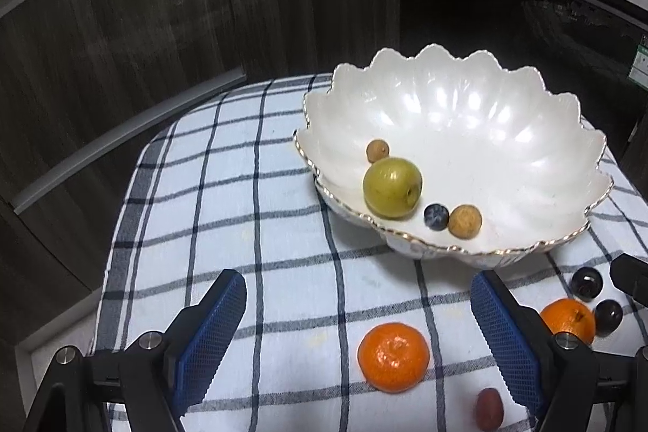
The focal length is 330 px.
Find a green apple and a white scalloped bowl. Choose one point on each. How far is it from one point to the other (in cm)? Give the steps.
Green apple: pixel (392, 188), depth ≈ 24.9 cm
White scalloped bowl: pixel (540, 125), depth ≈ 31.9 cm
Difference across the image ≈ 18.6 cm
Depth difference = 31.9 - 24.9 = 7.0 cm
Straight-line distance = sqrt(difference across the image^2 + depth difference^2) = sqrt(18.6^2 + 7.0^2) = 19.9 cm
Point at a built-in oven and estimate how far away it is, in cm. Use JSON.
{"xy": [524, 0], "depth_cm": 47.7}
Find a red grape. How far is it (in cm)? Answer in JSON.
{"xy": [488, 409], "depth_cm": 15.8}
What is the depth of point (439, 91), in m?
0.371
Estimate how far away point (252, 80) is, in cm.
65.0
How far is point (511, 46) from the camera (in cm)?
55.8
